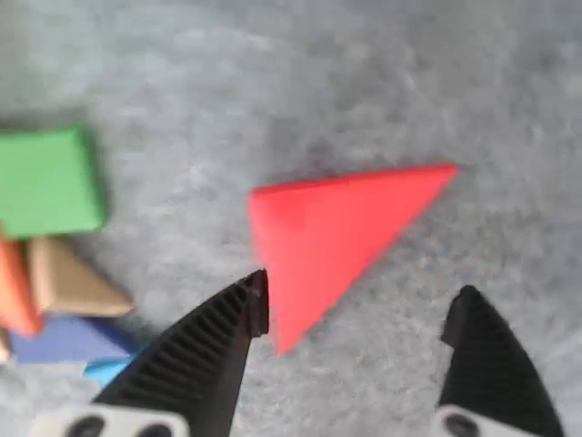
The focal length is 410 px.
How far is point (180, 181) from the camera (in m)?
0.146
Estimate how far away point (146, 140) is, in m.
0.140
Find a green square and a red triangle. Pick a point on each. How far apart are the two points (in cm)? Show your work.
Green square: pixel (51, 195), depth ≈ 14.0 cm
Red triangle: pixel (320, 231), depth ≈ 14.3 cm
Difference across the image ≈ 9.2 cm
Depth difference = 14.3 − 14.0 = 0.3 cm
Straight-line distance = √(difference across the image² + depth difference²) = √(9.2² + 0.3²) = 9.2 cm
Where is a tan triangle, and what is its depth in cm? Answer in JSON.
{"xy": [67, 286], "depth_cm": 15.4}
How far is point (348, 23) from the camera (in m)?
0.121
